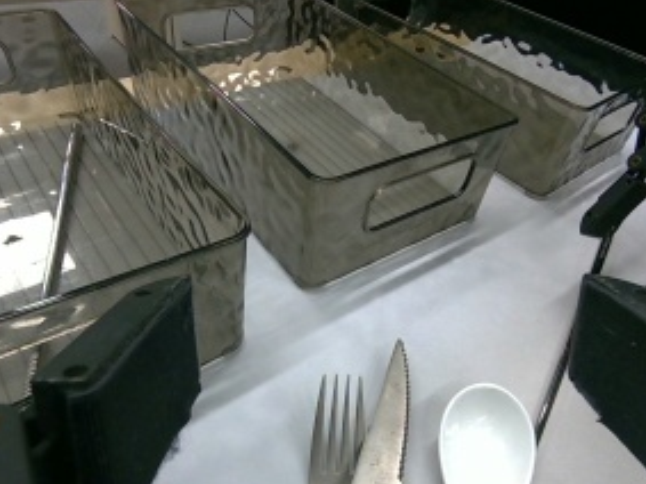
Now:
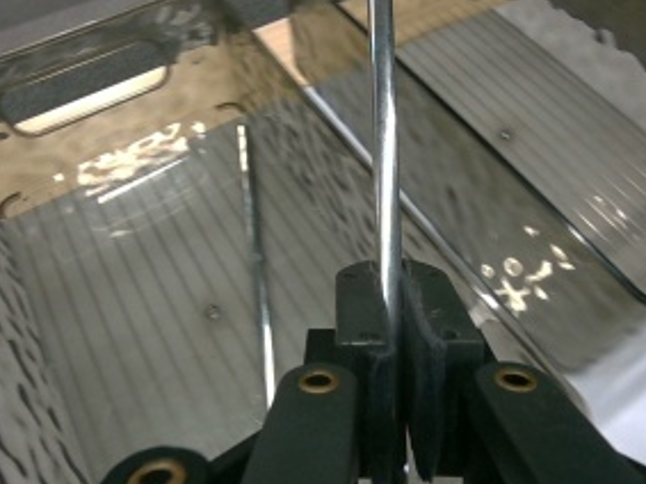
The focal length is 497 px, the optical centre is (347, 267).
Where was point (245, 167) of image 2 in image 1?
[69, 151]
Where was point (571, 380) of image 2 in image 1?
[311, 293]
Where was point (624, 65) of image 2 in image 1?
[379, 106]
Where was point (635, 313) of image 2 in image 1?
[312, 193]
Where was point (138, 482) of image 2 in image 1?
on the gripper
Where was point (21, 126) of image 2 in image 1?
out of view
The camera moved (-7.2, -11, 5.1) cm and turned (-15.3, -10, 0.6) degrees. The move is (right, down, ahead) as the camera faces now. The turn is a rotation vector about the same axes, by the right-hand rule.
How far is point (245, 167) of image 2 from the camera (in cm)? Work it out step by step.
Match in image 1: (69, 151)
Lens distortion: small
With the camera's turn undone = (69, 151) rotated by (15.3, 10, -0.6) degrees = (151, 17)
Parallax in y = 17 − 167 = -150 px
Pixels from centre = 17 − 267 = -250 px
Depth = (focal length × move down − pixels from centre × move ahead) ÷ parallax = (497 × (-11) − (-250) × 5.1) ÷ (-150) = (-5467 − (-1275)) ÷ (-150) = -4192 ÷ (-150) = 27.9 cm
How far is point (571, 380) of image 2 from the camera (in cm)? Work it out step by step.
Match in image 1: (311, 293)
Lens distortion: small
With the camera's turn undone = (311, 293) rotated by (15.3, 10, -0.6) degrees = (398, 158)
Parallax in y = 158 − 380 = -222 px
Pixels from centre = 158 − 267 = -109 px
Depth = (focal length × move down − pixels from centre × move ahead) ÷ parallax = (497 × (-11) − (-109) × 5.1) ÷ (-222) = (-5467 − (-555.9)) ÷ (-222) = -4911.1 ÷ (-222) = 22.1 cm
